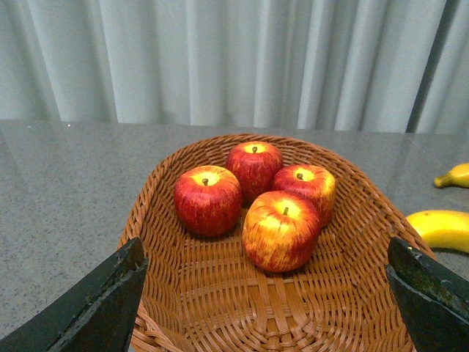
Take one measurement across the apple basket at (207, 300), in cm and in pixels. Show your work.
Actual size ≈ 23.6 cm
Opposite edges: (119, 242), (423, 242)
Size in the image = 423 − 119 = 304 px
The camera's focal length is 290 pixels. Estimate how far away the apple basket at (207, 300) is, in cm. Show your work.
Depth = focal length × actual size / size in the image = 290 × 23.6 / 304 = 22.5 cm
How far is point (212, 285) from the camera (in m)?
0.258
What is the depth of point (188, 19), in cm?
54.2
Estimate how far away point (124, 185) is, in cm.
42.7
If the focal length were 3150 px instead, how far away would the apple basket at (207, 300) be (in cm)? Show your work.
Depth = focal length × actual size / size in the image = 3150 × 23.6 / 304 = 244.5 cm
